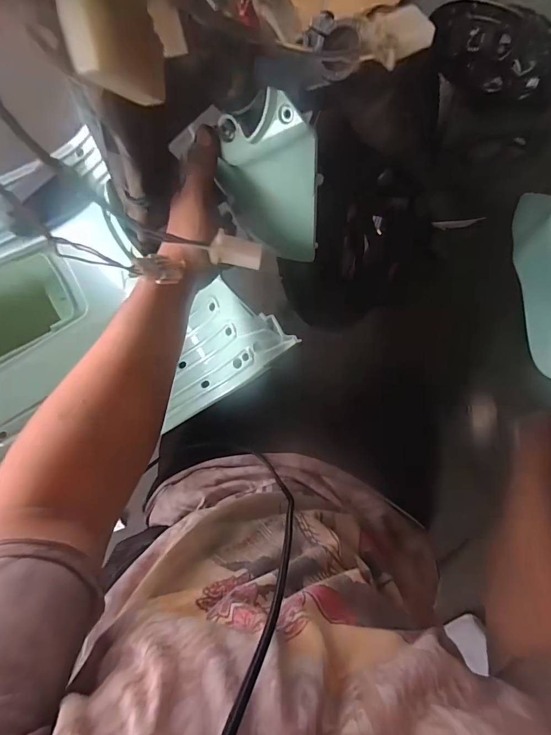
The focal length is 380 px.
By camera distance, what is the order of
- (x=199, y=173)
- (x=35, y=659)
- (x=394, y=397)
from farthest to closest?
(x=394, y=397), (x=199, y=173), (x=35, y=659)

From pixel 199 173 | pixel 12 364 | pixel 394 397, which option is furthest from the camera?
pixel 394 397

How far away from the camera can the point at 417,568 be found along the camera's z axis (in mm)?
414

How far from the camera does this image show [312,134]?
0.973 feet

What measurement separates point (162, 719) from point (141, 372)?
0.699ft

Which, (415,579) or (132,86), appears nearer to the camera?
(132,86)

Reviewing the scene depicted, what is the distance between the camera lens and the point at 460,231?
2.668 ft

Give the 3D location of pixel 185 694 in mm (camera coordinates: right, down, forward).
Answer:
(-39, 147, 180)

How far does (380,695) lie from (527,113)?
744mm

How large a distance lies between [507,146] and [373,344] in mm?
452

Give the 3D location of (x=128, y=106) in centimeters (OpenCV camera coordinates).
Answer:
(-9.0, -16.5, 25.4)

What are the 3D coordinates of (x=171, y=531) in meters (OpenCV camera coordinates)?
(-0.113, 0.184, 0.449)

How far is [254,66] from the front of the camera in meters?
0.29

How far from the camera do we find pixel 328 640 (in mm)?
251

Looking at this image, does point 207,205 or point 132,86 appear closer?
point 132,86

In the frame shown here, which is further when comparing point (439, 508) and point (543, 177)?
point (543, 177)

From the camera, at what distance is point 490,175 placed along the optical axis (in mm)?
725

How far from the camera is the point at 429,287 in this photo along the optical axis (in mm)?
877

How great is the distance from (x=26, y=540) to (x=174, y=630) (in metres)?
0.11

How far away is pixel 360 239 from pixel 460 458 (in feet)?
1.46

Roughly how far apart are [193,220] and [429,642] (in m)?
0.36

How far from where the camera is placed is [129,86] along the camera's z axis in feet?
0.38

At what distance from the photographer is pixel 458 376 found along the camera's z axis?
0.87 meters
